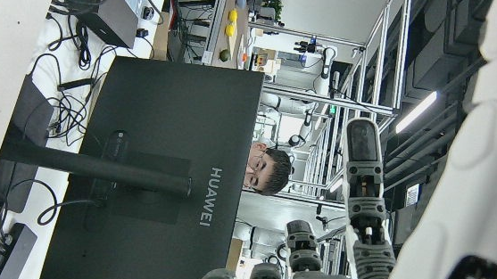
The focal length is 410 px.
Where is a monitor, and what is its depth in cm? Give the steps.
Position in the image: (142, 247)
Opposite edges: (69, 181), (234, 218)
Size in the image = √((234 - 69)² + (218 - 181)²) = 169 px
True size ≈ 31.8 cm
Depth = focal length × true size / size in the image = 410 × 31.8 / 169 = 77.1 cm
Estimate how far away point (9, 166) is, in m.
0.712
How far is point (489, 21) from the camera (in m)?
0.158
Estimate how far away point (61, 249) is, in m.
0.729
